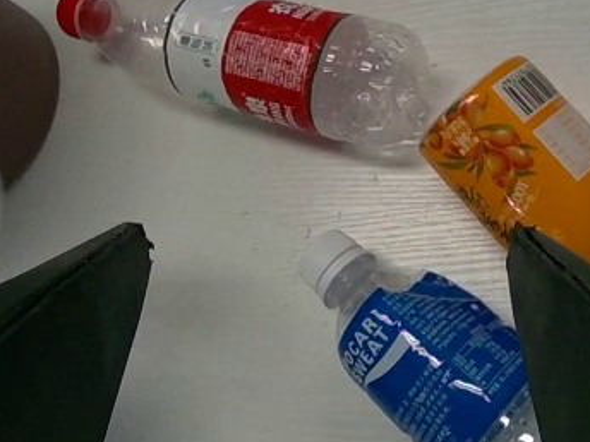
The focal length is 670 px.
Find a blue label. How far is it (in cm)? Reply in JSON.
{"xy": [436, 360], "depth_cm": 26.0}
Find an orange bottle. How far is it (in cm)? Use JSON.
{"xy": [523, 160], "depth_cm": 26.1}
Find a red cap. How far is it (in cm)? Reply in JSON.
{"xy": [83, 17], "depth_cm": 39.1}
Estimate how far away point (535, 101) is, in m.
0.267
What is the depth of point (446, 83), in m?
0.357
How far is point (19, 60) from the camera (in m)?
0.411
